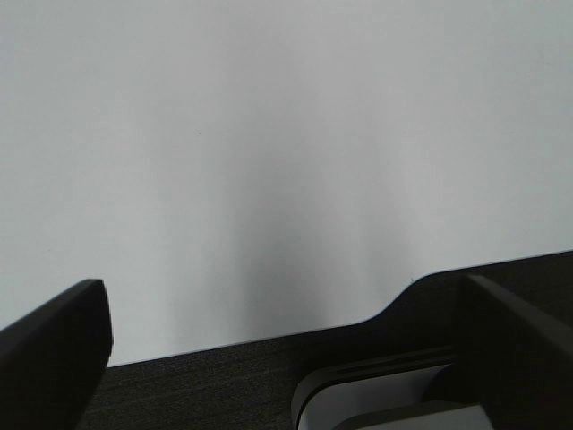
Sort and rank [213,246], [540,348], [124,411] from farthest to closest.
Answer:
[124,411] → [213,246] → [540,348]

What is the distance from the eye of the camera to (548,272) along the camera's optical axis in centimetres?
105.8

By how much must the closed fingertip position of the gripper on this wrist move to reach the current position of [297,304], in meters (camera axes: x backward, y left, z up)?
(-0.186, -0.009, -0.043)

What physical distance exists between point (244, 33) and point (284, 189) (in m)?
0.123

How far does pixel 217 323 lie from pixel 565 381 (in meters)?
0.249

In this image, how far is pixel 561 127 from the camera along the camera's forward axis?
1.107 ft

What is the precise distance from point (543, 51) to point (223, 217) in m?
0.276

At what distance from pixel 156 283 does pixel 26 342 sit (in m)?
0.224

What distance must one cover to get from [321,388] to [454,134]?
0.529 m

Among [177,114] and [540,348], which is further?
[177,114]

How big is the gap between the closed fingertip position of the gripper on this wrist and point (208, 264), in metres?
0.194

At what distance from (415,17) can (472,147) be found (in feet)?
0.359

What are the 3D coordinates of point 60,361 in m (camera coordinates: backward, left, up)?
(-0.095, 0.048, -0.035)

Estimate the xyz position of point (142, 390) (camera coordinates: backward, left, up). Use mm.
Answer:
(-1083, 345, -472)

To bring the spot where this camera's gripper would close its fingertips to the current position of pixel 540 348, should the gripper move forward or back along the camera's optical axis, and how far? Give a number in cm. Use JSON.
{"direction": "back", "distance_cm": 3.4}

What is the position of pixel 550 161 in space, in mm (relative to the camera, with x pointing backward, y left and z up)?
(-333, -198, 25)

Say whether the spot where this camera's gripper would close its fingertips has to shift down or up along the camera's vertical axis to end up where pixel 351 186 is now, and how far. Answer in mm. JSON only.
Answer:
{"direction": "up", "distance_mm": 38}

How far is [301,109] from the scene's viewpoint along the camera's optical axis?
0.329 meters

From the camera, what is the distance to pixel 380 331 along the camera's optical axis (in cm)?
108.2

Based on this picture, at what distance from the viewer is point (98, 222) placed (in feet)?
1.012

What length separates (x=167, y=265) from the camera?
30.6cm

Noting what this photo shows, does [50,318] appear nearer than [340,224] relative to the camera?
Yes

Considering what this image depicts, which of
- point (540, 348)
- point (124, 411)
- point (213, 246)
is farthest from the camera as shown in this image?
point (124, 411)

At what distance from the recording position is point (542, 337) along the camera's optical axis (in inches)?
3.41

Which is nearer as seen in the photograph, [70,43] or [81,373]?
[81,373]

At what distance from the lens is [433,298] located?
1099mm

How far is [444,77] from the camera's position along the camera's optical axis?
1.107 ft
